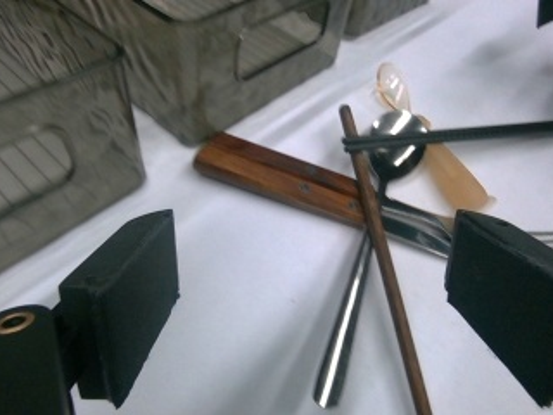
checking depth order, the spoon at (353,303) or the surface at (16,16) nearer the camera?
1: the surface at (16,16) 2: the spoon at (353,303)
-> 2
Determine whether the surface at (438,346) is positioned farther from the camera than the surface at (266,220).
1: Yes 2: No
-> 2
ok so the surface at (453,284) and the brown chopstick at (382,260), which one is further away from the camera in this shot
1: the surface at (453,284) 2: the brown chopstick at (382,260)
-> 2
